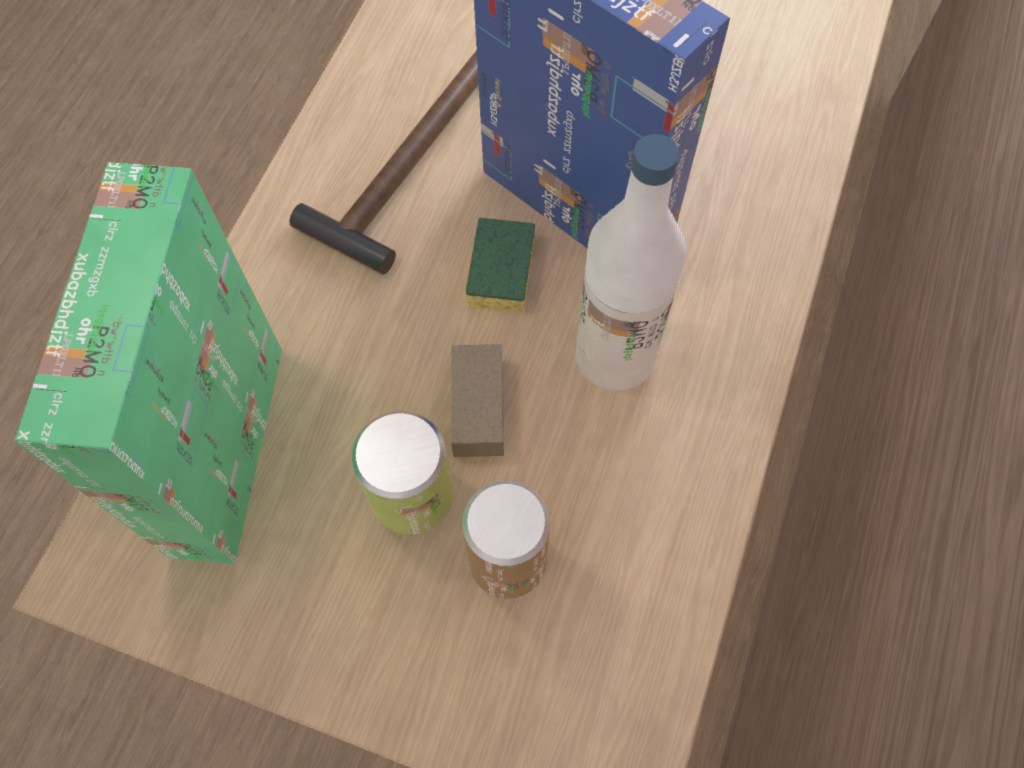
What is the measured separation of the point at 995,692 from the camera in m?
0.65

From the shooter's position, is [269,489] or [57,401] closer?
[57,401]

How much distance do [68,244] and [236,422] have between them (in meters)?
1.39

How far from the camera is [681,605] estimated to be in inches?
31.87

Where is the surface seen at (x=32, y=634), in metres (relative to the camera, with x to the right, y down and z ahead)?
(-0.822, 0.430, 1.639)

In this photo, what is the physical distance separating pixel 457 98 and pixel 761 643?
100.0 cm

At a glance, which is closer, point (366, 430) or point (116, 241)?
point (116, 241)

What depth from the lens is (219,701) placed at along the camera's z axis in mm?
1590

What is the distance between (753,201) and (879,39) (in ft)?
0.90

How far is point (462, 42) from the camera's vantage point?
42.32 inches

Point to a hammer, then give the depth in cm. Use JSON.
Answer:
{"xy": [386, 182], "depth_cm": 96.6}

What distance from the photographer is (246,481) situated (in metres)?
0.84

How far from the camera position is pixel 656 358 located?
0.91 metres

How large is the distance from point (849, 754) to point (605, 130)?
626 mm

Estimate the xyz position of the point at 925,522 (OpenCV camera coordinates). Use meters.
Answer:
(0.395, 0.132, 0.912)

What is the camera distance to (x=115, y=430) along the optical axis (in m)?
0.58

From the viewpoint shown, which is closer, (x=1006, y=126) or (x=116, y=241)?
(x=116, y=241)

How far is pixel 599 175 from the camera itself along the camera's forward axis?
2.775 ft
